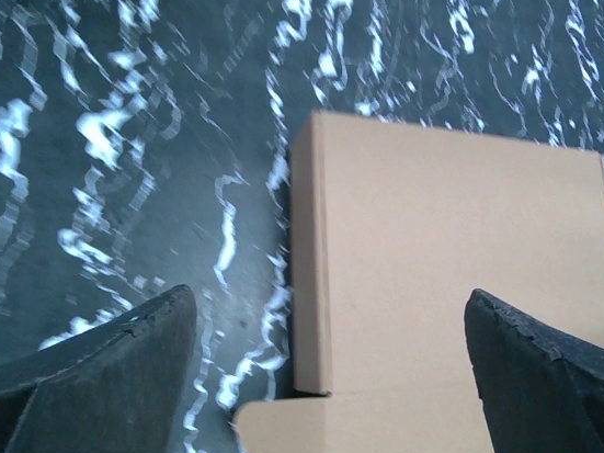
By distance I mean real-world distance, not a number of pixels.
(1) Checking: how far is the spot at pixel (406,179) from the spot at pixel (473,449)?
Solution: Around 17.9 centimeters, point to point.
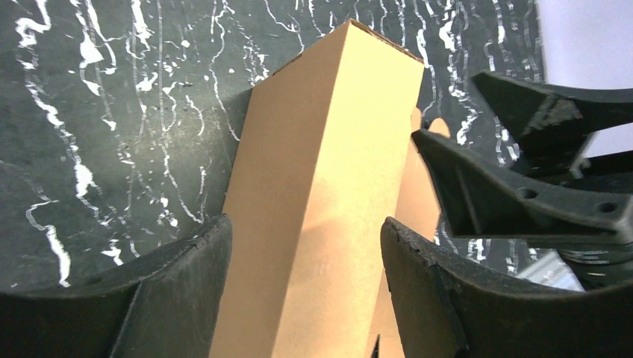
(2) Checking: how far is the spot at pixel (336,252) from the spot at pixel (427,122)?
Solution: Around 33.3 centimeters, point to point.
